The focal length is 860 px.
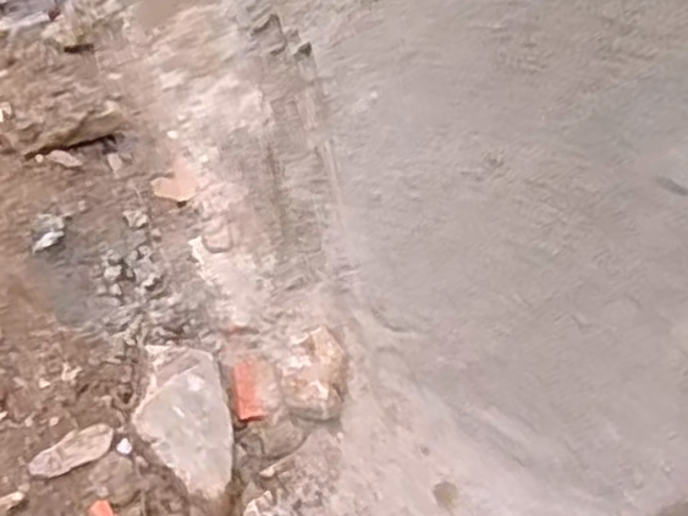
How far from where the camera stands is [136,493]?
56.74 inches

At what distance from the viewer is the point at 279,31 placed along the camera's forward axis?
1.993 m

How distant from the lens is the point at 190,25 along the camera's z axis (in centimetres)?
220.8

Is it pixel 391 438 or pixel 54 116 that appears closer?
pixel 391 438

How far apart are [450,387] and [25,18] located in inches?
66.13

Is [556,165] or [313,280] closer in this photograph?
[556,165]

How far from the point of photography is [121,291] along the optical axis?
5.433ft

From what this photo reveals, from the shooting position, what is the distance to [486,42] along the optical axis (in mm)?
1601

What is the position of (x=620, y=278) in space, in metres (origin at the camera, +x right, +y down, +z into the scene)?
(0.458, 0.033, 1.446)

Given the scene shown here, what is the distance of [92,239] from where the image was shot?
169.7 cm

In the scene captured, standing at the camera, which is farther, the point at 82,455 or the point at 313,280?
the point at 313,280

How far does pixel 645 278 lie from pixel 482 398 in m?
0.344

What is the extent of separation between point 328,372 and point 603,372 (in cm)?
48.0

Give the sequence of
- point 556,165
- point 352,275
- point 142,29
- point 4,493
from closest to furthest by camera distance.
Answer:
point 4,493
point 556,165
point 352,275
point 142,29

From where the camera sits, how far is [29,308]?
5.103 ft

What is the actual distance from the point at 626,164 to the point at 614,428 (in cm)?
43.6

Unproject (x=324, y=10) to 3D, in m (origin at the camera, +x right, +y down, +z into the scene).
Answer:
(-0.043, -0.543, 1.898)

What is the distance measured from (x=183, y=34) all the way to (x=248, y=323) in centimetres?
87.2

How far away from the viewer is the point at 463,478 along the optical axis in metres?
1.503

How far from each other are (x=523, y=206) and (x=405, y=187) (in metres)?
0.243

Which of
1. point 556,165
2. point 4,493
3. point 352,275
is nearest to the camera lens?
point 4,493

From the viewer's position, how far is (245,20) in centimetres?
208.8

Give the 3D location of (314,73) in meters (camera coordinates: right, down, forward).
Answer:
(-0.063, -0.395, 1.855)
